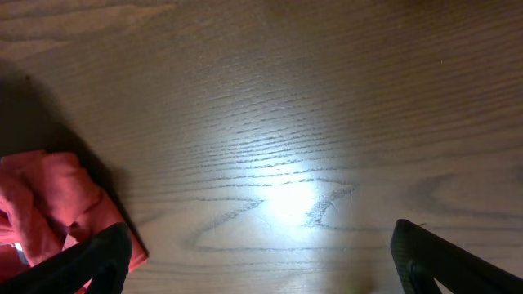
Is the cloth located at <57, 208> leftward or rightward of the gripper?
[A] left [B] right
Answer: A
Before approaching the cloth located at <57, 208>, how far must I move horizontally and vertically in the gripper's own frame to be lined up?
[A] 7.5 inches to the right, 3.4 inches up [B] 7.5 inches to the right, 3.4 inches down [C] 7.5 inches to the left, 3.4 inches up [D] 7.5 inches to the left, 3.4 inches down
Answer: D
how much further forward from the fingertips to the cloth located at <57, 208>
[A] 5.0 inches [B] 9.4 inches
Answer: A
